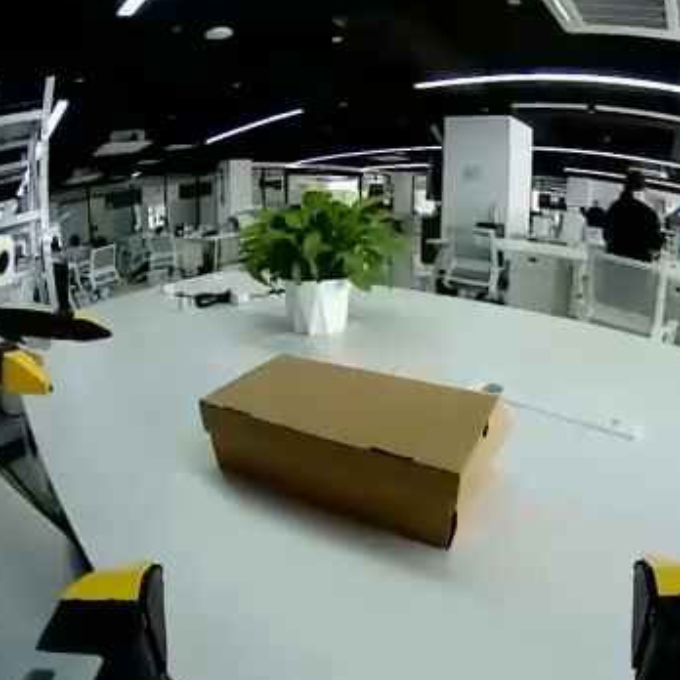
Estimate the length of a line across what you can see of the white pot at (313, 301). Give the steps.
Actual span ~ 13.4 cm
Edges: (288, 310), (347, 305)
Apparent span = sqrt((347 - 288)**2 + (310 - 305)**2) = 59 px
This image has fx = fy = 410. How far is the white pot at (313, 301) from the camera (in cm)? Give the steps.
Depth = focal length * actual span / apparent span = 410 * 13.4 / 59 = 93.1 cm
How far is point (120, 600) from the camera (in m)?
0.072
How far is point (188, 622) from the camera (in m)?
0.264
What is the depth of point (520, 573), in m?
0.327
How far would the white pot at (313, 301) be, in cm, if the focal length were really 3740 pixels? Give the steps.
Depth = focal length * actual span / apparent span = 3740 * 13.4 / 59 = 849.4 cm
